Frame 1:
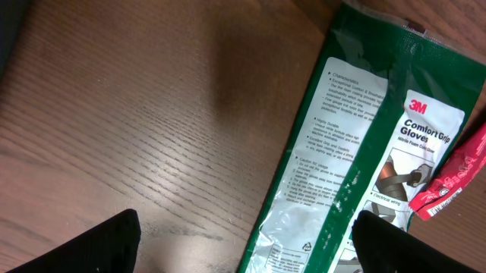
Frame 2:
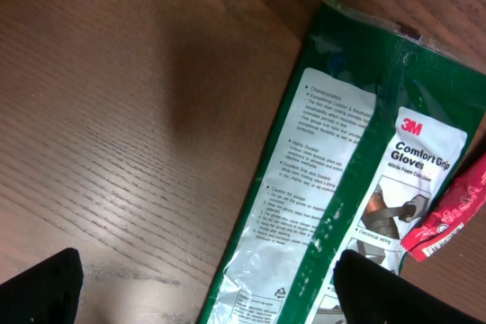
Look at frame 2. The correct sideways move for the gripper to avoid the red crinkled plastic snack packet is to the left.
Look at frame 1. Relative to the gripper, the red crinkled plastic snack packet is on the right.
